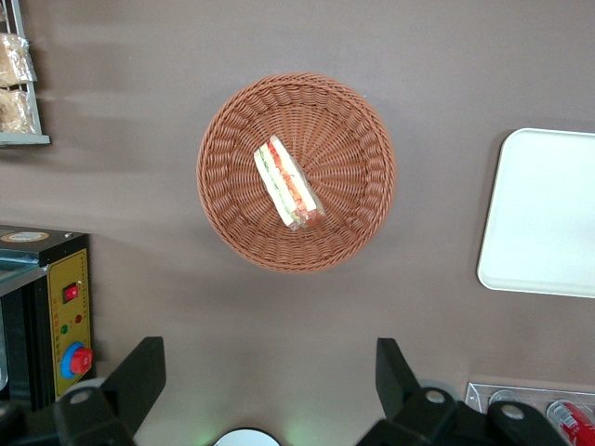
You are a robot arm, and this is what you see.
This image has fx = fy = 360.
the basket breadth (centimeters): 29.3
real distance the sandwich at (x=289, y=184) to the basket at (x=358, y=218) (centimeters): 14.0
